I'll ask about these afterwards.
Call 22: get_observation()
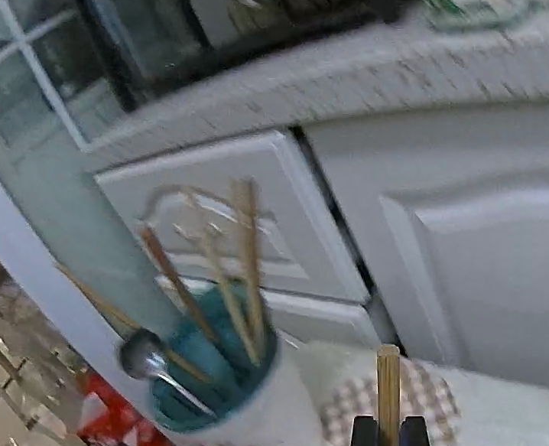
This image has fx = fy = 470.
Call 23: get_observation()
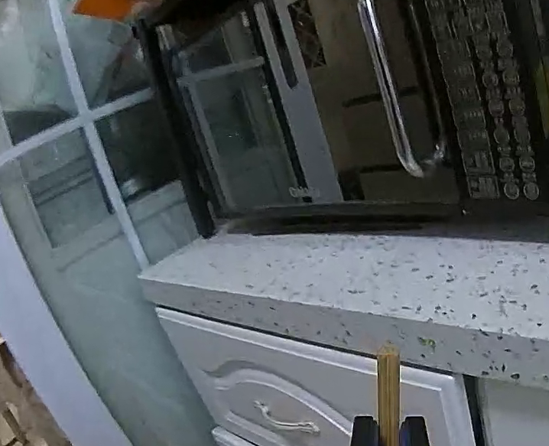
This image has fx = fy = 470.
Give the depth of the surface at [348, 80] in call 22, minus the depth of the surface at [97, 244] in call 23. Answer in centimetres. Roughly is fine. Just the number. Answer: -32
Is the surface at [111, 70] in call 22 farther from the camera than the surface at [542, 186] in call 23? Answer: yes
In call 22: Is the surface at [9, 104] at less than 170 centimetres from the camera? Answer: yes
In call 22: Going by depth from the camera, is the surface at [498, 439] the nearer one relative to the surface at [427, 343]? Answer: yes
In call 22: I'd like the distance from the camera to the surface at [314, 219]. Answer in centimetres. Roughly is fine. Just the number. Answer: 47
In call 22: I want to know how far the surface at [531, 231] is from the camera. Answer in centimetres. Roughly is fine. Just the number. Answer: 34
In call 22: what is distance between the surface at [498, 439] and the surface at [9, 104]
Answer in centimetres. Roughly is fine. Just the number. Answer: 85
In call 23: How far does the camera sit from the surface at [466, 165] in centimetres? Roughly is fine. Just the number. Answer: 34
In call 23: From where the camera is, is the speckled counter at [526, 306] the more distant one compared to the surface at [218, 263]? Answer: no
